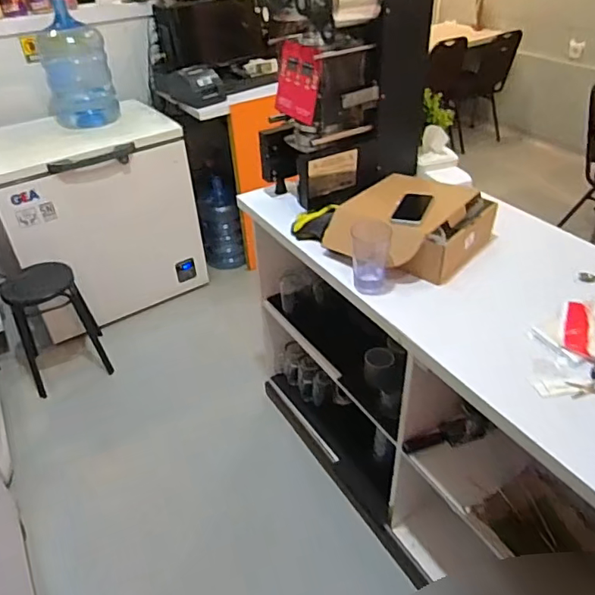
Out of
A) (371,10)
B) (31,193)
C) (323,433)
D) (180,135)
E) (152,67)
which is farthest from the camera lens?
(152,67)

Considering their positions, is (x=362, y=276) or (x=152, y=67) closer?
(x=362, y=276)

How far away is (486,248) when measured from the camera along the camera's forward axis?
131.3 cm

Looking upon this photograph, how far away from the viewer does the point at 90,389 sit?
224.6 centimetres

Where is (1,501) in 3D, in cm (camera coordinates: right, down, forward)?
(-87.2, 60.2, 154.2)

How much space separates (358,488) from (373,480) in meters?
0.071

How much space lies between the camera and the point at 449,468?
1.238 meters

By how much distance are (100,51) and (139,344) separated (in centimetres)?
126.1

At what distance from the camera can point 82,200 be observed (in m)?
2.148

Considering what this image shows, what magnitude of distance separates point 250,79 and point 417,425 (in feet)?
6.658

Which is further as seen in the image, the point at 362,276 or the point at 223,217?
the point at 223,217

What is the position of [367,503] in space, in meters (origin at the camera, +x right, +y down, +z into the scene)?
(0.219, 0.638, 1.615)

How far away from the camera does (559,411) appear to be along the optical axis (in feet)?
2.869

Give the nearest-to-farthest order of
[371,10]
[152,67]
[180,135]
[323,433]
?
[371,10], [323,433], [180,135], [152,67]

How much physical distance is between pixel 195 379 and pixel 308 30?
1.609 meters

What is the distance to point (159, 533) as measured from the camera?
169.6 centimetres

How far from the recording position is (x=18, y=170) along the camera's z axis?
1989 millimetres

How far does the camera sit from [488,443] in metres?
1.240

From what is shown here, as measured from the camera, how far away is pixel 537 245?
1225mm

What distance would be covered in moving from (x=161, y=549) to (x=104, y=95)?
1801 mm

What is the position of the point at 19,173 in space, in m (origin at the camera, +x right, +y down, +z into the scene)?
(-1.063, -0.475, 1.987)

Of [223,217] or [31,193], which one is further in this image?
[223,217]

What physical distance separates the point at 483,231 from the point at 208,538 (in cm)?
132.1
